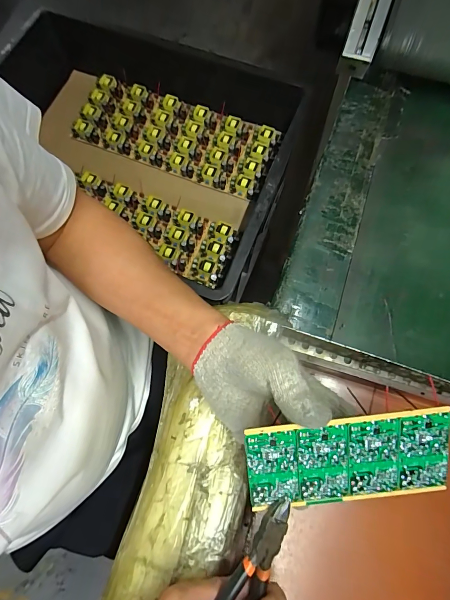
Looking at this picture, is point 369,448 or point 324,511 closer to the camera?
point 369,448

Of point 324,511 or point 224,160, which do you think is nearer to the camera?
point 324,511

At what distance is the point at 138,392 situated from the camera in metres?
0.459

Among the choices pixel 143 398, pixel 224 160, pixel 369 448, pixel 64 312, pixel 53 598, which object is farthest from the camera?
pixel 53 598

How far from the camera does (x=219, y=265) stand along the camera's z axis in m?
0.591

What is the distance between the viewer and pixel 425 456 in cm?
26.7

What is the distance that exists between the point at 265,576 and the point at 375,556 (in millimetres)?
137

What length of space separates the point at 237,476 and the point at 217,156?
56.4 centimetres

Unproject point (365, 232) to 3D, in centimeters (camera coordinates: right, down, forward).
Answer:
(18.6, -8.9, 46.3)

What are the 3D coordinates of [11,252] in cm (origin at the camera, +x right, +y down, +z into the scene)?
(-15.6, -3.5, 24.2)

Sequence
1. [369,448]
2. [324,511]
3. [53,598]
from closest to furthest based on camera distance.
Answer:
[369,448]
[324,511]
[53,598]

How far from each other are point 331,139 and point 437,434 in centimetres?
42.2

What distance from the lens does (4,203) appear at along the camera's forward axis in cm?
23.4

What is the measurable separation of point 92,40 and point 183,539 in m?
0.824

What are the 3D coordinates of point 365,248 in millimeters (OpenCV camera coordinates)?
(182, -68, 453)

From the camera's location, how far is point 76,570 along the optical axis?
101.1 cm

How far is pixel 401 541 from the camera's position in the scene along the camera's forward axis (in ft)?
1.072

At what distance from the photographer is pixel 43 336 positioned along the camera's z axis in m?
0.266

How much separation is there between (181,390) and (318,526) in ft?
0.613

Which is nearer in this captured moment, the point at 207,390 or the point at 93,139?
the point at 207,390

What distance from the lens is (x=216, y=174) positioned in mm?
658

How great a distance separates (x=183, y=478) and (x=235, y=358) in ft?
0.420

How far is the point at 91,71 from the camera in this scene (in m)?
0.724
